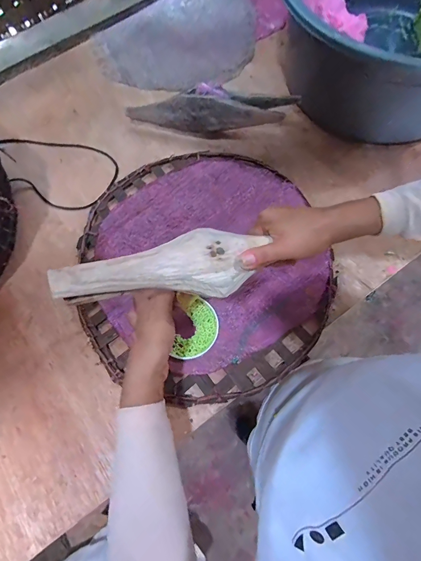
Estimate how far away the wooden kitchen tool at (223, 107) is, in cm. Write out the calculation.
Edge pixels: (126, 113), (299, 97)
Real size across the line of sight ≈ 29.4 cm
Apparent size = √((299 − 126)² + (113 − 97)²) = 174 px
Focal length ≈ 310 px
Depth = focal length × real size ÷ apparent size = 310 × 29.4 ÷ 174 = 52.4 cm
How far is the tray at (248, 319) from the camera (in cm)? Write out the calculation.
Edge pixels: (78, 260), (334, 260)
Real size across the line of sight ≈ 38.4 cm
Apparent size = 334 − 78 = 256 px
Depth = focal length × real size ÷ apparent size = 310 × 38.4 ÷ 256 = 46.5 cm
